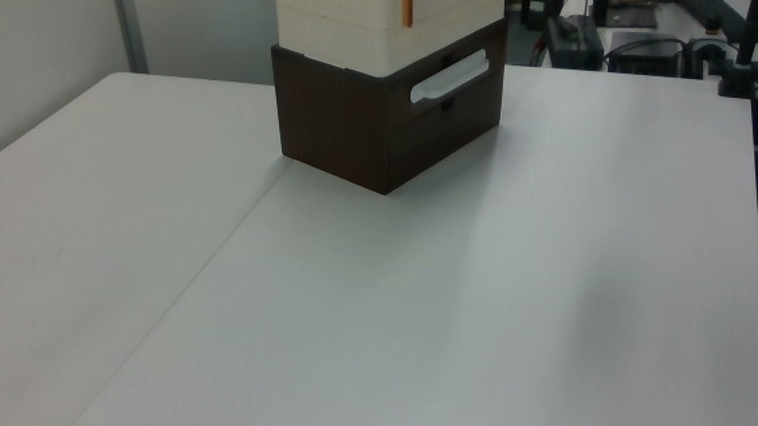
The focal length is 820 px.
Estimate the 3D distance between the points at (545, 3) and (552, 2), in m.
0.090
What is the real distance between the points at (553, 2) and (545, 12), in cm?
8.9
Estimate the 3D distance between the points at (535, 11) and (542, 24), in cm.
1.9
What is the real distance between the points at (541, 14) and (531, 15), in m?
0.012
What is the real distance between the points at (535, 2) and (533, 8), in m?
0.010
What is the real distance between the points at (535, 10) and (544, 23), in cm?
2.0
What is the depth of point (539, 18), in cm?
99.5
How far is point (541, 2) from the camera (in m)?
0.980
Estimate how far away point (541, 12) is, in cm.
99.1
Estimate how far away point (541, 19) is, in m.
0.997
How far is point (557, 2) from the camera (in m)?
1.068
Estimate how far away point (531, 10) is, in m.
0.994
